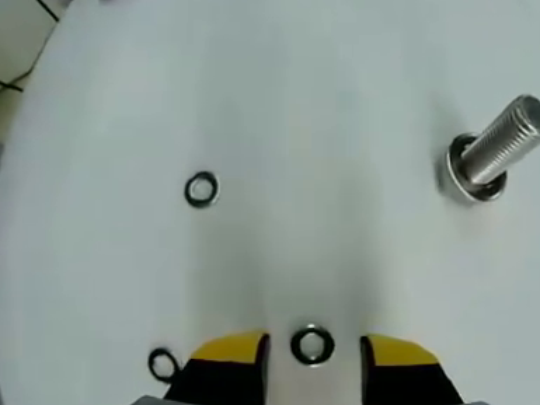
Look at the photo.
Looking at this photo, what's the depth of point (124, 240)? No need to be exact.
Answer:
about 146 mm
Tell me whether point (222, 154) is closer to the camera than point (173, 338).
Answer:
no
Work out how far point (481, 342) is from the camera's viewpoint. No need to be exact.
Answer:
about 107 mm
